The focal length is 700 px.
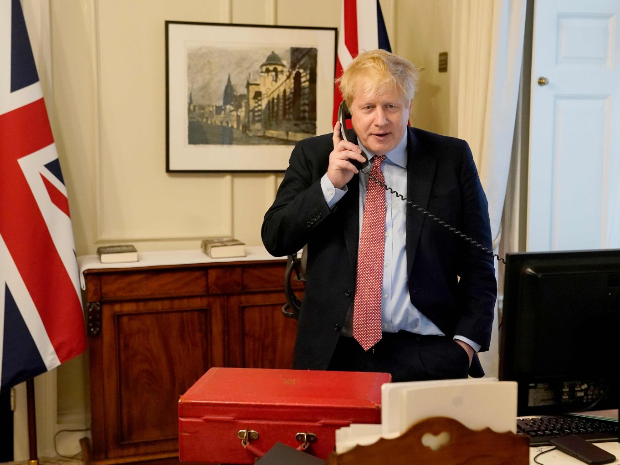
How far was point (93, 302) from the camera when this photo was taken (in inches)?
132

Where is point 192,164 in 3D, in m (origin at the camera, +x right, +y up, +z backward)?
(-0.65, 0.38, -3.87)

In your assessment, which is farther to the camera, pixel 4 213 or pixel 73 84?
pixel 73 84

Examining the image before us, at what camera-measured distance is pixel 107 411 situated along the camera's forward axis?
3.41 meters

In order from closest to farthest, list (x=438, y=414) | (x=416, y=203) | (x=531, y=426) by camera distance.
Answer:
(x=438, y=414), (x=531, y=426), (x=416, y=203)

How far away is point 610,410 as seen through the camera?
1.88 m

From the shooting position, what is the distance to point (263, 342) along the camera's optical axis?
361 cm

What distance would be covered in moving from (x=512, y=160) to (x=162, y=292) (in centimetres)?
179

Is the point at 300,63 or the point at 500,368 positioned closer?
the point at 500,368

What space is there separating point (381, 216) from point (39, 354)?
6.27ft

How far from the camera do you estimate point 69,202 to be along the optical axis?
3.74 meters

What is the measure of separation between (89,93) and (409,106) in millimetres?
2241

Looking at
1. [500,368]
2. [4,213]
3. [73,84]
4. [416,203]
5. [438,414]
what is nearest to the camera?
[438,414]

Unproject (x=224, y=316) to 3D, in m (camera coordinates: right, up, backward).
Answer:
(-0.43, -0.43, -3.55)

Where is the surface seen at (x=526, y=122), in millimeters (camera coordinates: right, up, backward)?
(997, 508, -3229)

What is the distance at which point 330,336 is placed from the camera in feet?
6.68

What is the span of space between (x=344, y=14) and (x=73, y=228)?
185 cm

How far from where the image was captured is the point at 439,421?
1139 millimetres

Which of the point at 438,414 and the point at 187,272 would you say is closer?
the point at 438,414

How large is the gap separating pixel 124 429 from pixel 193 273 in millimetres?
839

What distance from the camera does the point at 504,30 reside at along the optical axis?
307 centimetres

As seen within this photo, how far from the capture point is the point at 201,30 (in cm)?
380

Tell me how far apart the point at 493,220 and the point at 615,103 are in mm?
714
